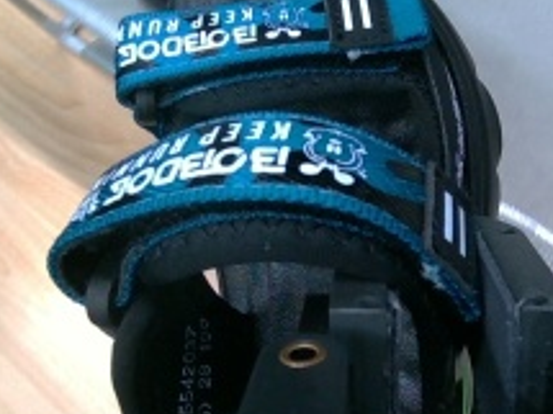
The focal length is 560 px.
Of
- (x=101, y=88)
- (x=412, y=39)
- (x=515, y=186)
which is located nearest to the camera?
(x=412, y=39)

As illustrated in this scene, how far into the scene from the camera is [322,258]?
0.265ft

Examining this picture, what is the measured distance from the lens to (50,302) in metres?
0.438

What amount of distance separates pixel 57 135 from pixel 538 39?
0.384 metres

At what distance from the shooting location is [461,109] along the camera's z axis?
11.5cm

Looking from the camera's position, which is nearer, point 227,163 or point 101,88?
point 227,163

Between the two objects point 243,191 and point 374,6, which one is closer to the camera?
point 243,191

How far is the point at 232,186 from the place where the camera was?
0.261ft

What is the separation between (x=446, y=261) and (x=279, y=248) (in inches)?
0.96

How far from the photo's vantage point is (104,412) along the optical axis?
404 millimetres

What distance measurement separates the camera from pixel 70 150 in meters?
0.466

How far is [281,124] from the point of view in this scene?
8.6 centimetres

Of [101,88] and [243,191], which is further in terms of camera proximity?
[101,88]

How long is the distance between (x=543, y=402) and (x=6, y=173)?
18.83 inches

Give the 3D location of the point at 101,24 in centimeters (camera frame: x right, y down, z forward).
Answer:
(-6.8, -7.2, 23.9)

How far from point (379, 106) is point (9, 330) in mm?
402

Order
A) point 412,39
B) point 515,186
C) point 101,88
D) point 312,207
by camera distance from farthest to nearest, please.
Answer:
1. point 101,88
2. point 515,186
3. point 412,39
4. point 312,207

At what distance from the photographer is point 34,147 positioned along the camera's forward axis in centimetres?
47.6

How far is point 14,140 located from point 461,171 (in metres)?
0.444

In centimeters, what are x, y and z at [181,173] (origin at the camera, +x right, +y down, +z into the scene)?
(-1.3, -0.5, 8.4)

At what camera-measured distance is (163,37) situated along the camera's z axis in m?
0.122

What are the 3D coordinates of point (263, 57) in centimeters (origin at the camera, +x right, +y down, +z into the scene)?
(-0.2, -2.9, 11.3)

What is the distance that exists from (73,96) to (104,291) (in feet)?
1.375
